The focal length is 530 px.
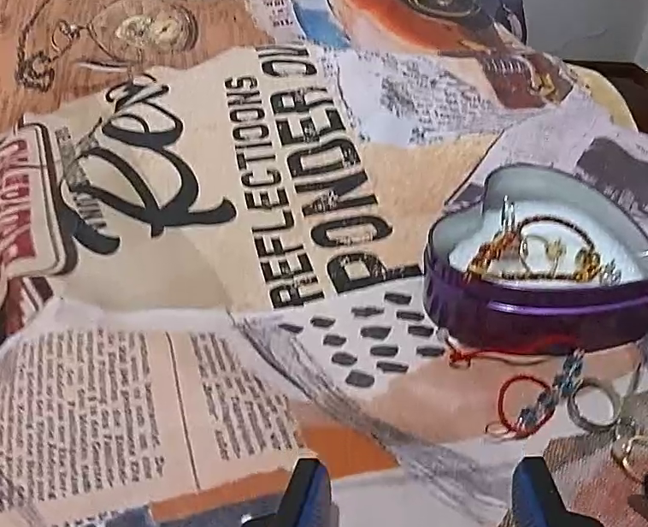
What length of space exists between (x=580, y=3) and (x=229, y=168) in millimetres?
1911

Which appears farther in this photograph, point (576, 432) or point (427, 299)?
point (427, 299)

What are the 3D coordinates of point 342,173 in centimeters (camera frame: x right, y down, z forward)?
(1.0, -5.2, 30.3)

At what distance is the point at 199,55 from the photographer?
0.531 m

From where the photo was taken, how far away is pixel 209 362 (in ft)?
0.590

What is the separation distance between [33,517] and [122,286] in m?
0.118

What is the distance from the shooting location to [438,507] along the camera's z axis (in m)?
0.140

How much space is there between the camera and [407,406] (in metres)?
0.183

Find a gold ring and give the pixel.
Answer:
(634, 453)

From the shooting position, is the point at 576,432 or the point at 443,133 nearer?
the point at 576,432

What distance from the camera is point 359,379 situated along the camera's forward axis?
0.641 feet

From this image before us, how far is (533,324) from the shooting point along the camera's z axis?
18.7 cm

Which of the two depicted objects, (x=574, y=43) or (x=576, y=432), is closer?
(x=576, y=432)

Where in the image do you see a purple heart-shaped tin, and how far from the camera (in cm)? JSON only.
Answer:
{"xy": [543, 304], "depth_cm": 18.0}

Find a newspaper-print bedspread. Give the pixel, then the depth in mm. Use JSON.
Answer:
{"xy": [150, 389], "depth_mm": 164}

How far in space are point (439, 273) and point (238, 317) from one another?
0.086 meters

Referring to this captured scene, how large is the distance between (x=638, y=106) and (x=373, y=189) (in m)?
1.987

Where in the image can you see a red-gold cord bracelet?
[543,257]

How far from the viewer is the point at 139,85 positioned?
421 millimetres

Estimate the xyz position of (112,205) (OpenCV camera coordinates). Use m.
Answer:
(-0.114, -0.033, 0.266)

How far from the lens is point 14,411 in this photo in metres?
0.150

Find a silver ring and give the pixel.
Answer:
[596,408]
